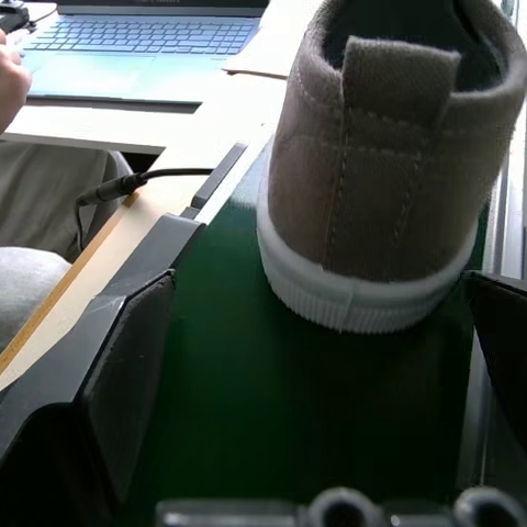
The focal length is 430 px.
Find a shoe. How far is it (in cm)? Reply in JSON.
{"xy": [406, 92], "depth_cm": 6.4}
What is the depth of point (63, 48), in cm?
50.1
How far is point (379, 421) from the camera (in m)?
0.095
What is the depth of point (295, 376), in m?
0.102
